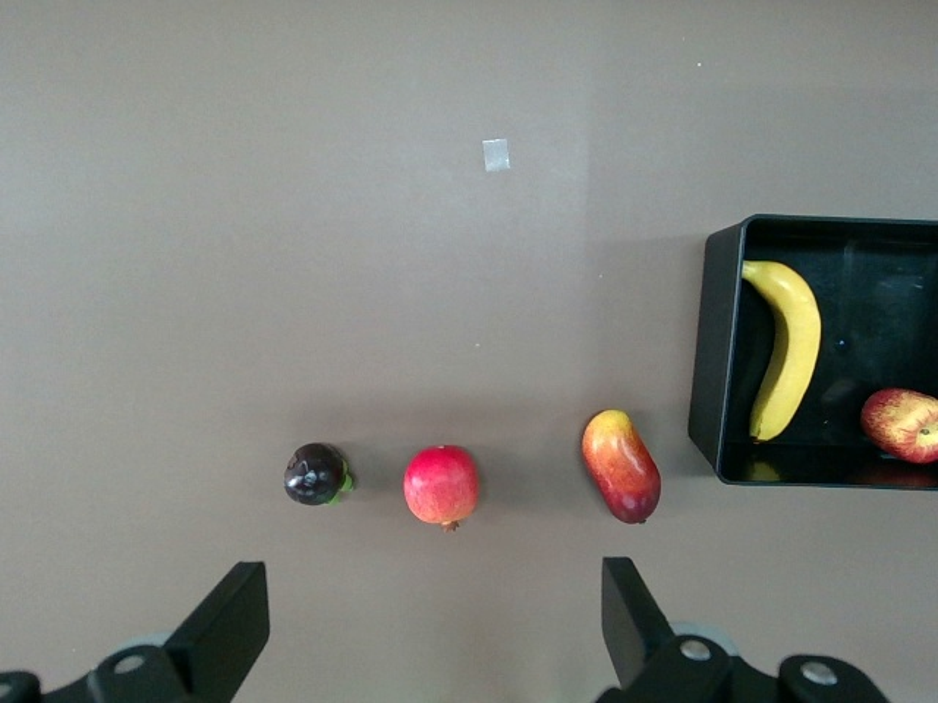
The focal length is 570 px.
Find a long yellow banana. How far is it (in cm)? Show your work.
Pixel: (781, 344)
Opposite edges: (780, 264), (787, 425)
Size in the image = sqrt((787 - 780)**2 + (425 - 264)**2) = 161 px
Physical size ~ 16.1 cm
Depth = focal length * physical size / size in the image = 570 * 16.1 / 161 = 57.0 cm
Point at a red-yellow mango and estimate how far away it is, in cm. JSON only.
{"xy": [622, 465], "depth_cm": 56.0}
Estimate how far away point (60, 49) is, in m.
0.547
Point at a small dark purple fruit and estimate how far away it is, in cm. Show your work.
Pixel: (314, 473)
Opposite edges: (303, 505), (329, 446)
Size in the image = sqrt((329 - 303)**2 + (505 - 446)**2) = 64 px
Physical size ~ 6.3 cm
Depth = focal length * physical size / size in the image = 570 * 6.3 / 64 = 56.1 cm
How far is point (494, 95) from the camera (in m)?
0.552
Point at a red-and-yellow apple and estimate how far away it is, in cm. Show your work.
Pixel: (902, 425)
Opposite edges: (899, 388), (899, 459)
Size in the image = 459 - 388 = 71 px
Physical size ~ 7.0 cm
Depth = focal length * physical size / size in the image = 570 * 7.0 / 71 = 56.2 cm
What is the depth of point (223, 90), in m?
0.552
